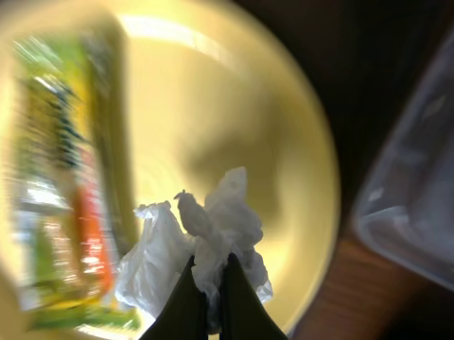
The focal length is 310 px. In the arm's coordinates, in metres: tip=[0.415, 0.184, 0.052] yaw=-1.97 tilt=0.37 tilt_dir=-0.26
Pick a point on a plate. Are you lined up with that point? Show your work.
Plate: at (223, 111)
Going straight down, the gripper lands at: (213, 233)
Offset right in the picture: about 0.004 m
Offset up in the picture: about 0.057 m
Picture right, in the arm's axes = (cos(yaw), sin(yaw)) = (cos(-1.97), sin(-1.97)) = (-0.389, -0.921)
Picture up, in the arm's axes = (-sin(yaw), cos(yaw)) = (0.921, -0.389)
Move = offset right * picture right + offset up * picture up = 0.004 * (-0.389, -0.921) + 0.057 * (0.921, -0.389) = (0.051, -0.026) m
New position = tip + move = (0.415, 0.184) + (0.051, -0.026) = (0.466, 0.158) m
Distance to move = sqrt(0.051^2 + (-0.026)^2) = 0.057 m
Lined up (within 0.02 m)? 0.057 >= 0.02, so no
